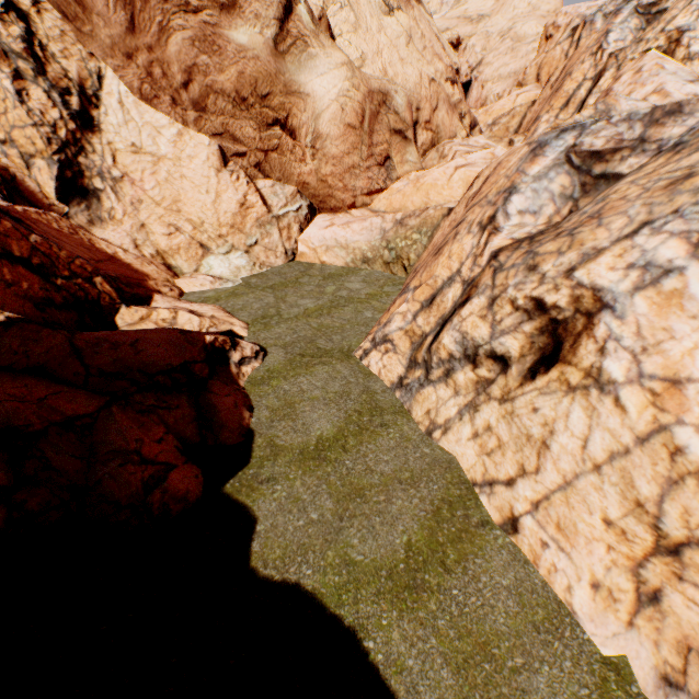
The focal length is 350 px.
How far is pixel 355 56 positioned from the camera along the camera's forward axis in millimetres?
21014

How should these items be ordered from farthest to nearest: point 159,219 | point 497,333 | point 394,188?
point 394,188
point 159,219
point 497,333

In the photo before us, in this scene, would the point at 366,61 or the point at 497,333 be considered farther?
the point at 366,61

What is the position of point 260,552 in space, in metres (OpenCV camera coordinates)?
(-1.52, 3.46, 5.97)

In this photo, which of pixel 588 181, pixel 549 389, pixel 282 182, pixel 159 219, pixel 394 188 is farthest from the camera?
pixel 394 188

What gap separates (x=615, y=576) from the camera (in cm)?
531

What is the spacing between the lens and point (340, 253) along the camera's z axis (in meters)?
18.2

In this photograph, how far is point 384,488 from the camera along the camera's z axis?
7207mm

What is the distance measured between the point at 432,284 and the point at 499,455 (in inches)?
181

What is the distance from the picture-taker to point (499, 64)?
1835 inches

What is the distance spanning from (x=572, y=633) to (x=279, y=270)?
1637 centimetres

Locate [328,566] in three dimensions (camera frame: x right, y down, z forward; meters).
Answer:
(-0.35, 3.64, 5.87)

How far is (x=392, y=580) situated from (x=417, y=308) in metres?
6.36

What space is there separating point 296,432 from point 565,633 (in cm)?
595

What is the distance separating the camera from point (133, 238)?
15434mm

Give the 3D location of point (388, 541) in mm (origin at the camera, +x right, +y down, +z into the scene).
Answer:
(699, 3438, 6269)

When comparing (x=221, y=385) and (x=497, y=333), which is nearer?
(x=497, y=333)

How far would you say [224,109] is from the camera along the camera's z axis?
55.0 ft

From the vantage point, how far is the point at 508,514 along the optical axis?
6.54 metres

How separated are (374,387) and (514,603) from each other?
5649 mm

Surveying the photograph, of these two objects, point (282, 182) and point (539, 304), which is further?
point (282, 182)

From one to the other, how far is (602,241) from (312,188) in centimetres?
1682

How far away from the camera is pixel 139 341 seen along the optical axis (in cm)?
900
